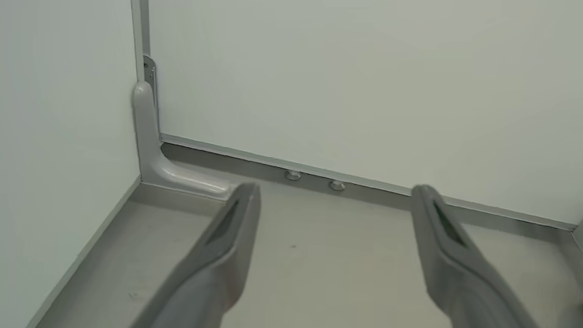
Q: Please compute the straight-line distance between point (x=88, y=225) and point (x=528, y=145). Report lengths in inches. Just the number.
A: 27.7
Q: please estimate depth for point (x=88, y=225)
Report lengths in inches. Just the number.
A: 18.4
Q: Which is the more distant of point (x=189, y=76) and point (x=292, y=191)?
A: point (x=292, y=191)
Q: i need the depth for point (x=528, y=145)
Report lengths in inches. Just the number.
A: 25.3
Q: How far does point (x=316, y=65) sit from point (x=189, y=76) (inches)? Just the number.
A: 8.1
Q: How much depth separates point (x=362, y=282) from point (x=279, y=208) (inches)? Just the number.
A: 3.8
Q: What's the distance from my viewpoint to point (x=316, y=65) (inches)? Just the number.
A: 23.7
